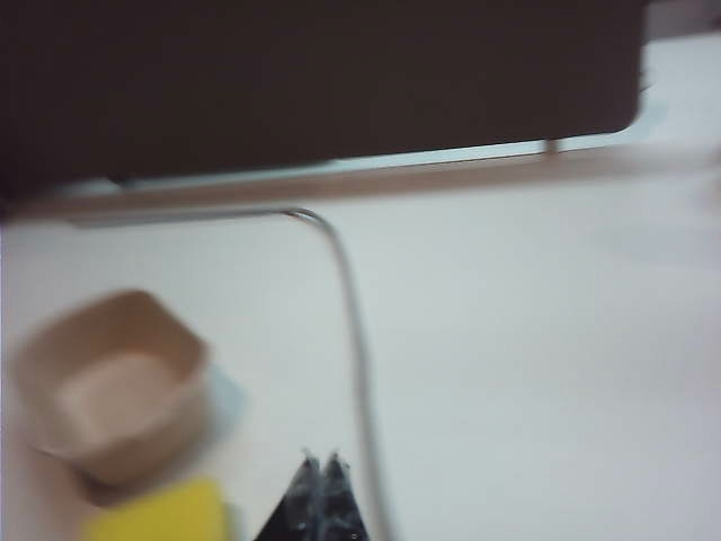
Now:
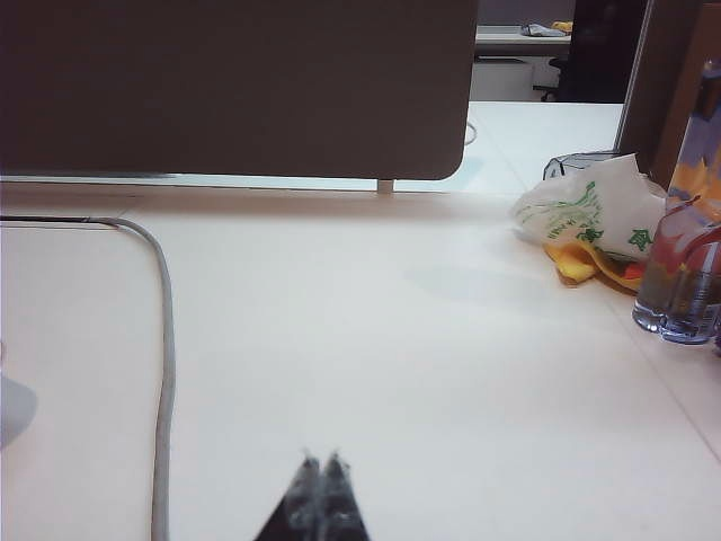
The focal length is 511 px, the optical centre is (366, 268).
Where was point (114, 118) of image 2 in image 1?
[285, 115]
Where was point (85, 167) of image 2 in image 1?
[263, 164]
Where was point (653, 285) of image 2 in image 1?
out of view
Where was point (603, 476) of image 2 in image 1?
out of view
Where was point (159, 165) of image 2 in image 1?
[326, 153]
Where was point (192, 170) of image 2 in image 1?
[355, 155]
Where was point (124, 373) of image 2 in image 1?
[318, 347]
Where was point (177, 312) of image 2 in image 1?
[357, 290]
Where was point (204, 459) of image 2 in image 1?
[400, 427]
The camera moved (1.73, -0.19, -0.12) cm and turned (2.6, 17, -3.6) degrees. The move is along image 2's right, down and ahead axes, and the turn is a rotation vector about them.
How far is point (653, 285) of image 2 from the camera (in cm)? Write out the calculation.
In image 1: out of view, so can't triangulate
Depth ≈ 38.7 cm
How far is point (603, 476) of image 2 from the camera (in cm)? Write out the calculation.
In image 1: out of view, so can't triangulate
Depth ≈ 28.2 cm
